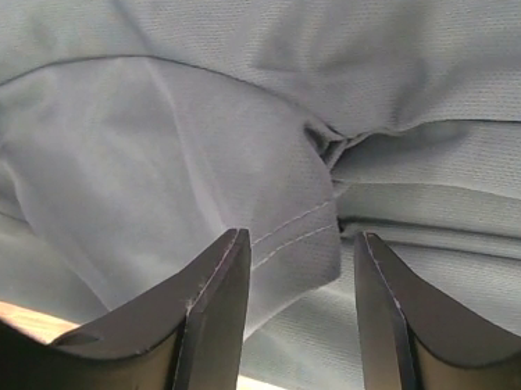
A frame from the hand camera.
Would you need to slide right to line up with the cloth at column 466, row 53? yes
What is the depth gap between the gripper fingertips and the cloth at column 466, row 53, along the approach direction only in cm? Reply in plain English. The cloth at column 466, row 53 is 5.8cm ahead.
